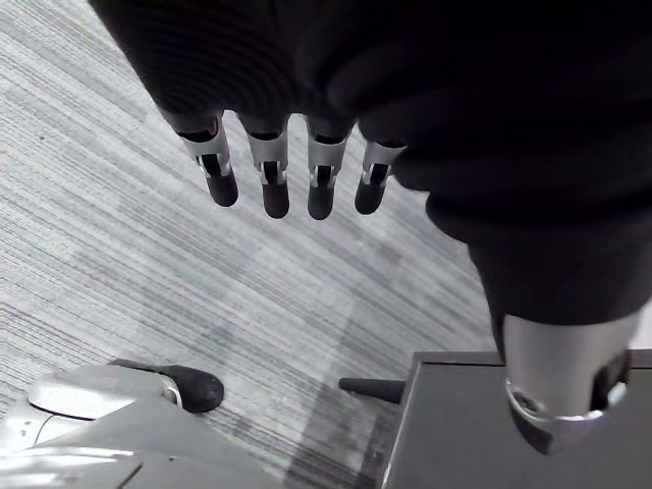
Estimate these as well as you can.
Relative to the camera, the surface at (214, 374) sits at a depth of fifty-four centimetres.
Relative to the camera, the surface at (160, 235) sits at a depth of fifty-five centimetres.
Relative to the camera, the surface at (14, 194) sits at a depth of forty-nine centimetres.
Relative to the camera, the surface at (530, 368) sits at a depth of six centimetres.
